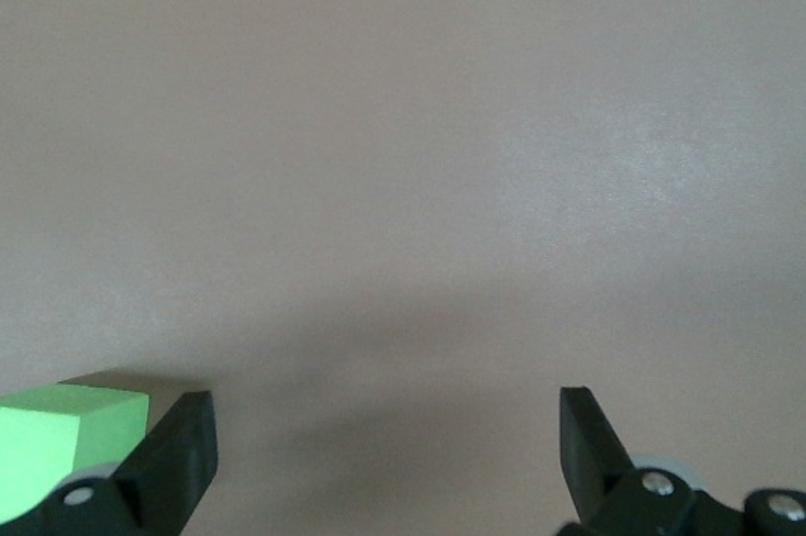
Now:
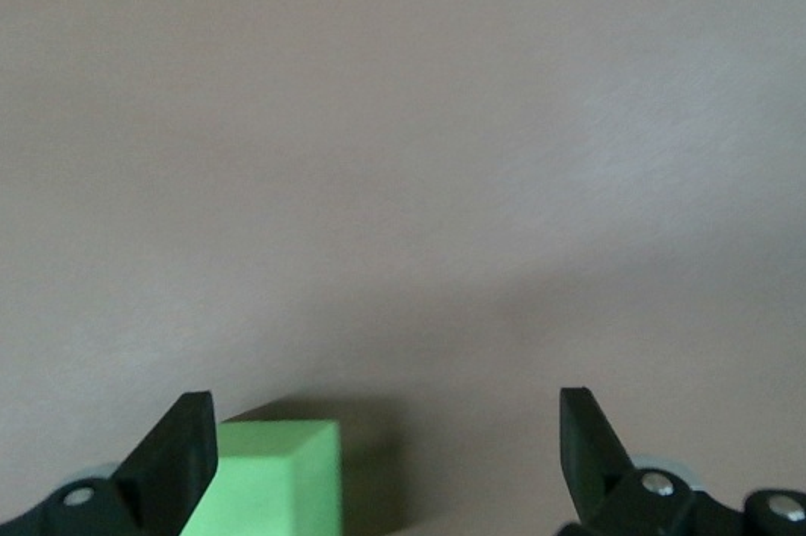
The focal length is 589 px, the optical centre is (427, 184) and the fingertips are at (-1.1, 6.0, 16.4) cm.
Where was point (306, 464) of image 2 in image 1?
[101, 425]
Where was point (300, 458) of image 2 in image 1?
[93, 419]
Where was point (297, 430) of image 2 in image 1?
[110, 397]
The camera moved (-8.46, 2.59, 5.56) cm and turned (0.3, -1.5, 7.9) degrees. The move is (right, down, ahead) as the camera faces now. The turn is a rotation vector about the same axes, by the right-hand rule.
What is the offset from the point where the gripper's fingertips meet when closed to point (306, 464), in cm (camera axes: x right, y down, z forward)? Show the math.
Match in image 1: (101, 425)
Lens distortion: small
Without the rotation = (101, 425) rotated by (-0.3, 1.5, -7.9) degrees = (156, 466)
Shift in x = 156 − 306 = -150 px
Pixels from centre = 156 − 427 = -271 px
Depth = (focal length × move right − pixels from centre × move ahead) / shift = (589 × (-8.46) − (-271) × 5.56) / (-150) = (-4982.94 − (-1506.76)) / (-150) = -3476.18 / (-150) = 23.2 cm
Right of the camera = (x − centre x) × depth / focal length = (306 − 427) × 23.2 / 589 = -4.8 cm
Down from the camera = (y − centre y) × depth / focal length = (464 − 184) × 23.2 / 589 = 11.0 cm
Offset = (right, down, depth) − fingertips = (-4.8, 11.0, 23.2) − (-1.1, 6.0, 16.4) = (-3.7, 5.0, 6.8) cm
Is that point where the fingertips would close? no
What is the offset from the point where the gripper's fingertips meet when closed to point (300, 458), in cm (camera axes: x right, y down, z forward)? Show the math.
Match in image 1: (93, 419)
Lens distortion: small
Without the rotation = (93, 419) rotated by (-0.3, 1.5, -7.9) degrees = (147, 462)
Shift in x = 147 − 300 = -153 px
Pixels from centre = 147 − 427 = -280 px
Depth = (focal length × move right − pixels from centre × move ahead) / shift = (589 × (-8.46) − (-280) × 5.56) / (-153) = (-4982.94 − (-1556.8)) / (-153) = -3426.14 / (-153) = 22.4 cm
Right of the camera = (x − centre x) × depth / focal length = (300 − 427) × 22.4 / 589 = -4.8 cm
Down from the camera = (y − centre y) × depth / focal length = (458 − 184) × 22.4 / 589 = 10.4 cm
Offset = (right, down, depth) − fingertips = (-4.8, 10.4, 22.4) − (-1.1, 6.0, 16.4) = (-3.7, 4.4, 6.0) cm
Is that point where the fingertips would close? no
